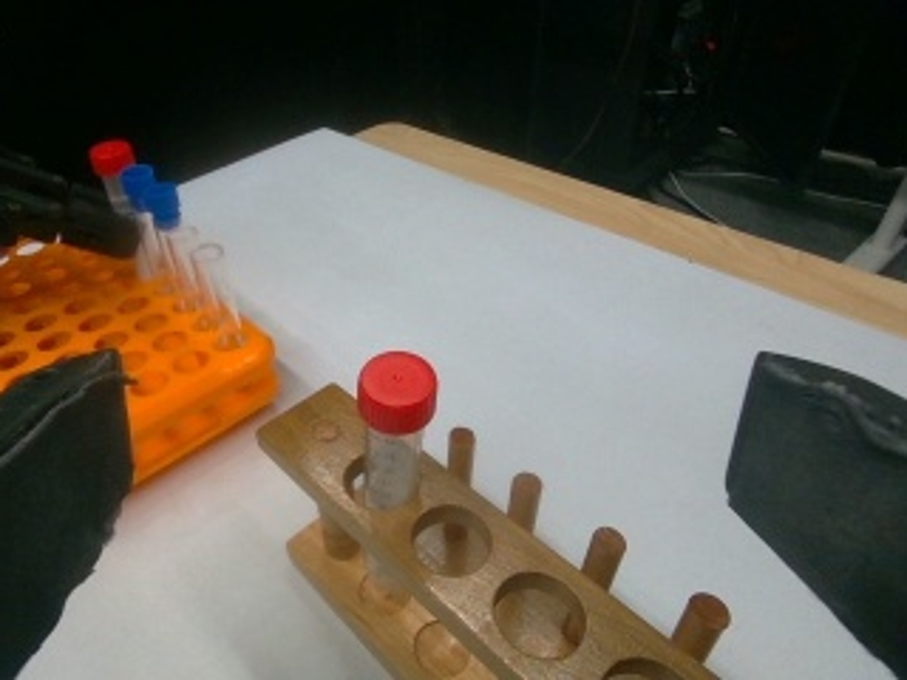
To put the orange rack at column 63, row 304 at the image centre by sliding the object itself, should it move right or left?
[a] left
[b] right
b
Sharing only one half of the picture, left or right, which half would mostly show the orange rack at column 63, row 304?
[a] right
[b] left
b
